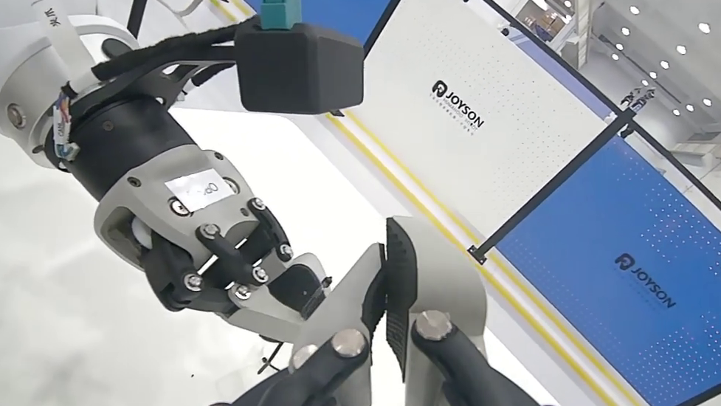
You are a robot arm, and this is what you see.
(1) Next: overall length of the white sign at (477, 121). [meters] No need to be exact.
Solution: About 1.22 meters
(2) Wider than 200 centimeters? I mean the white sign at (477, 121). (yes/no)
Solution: No
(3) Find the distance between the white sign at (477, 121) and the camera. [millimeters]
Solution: About 1916 millimeters
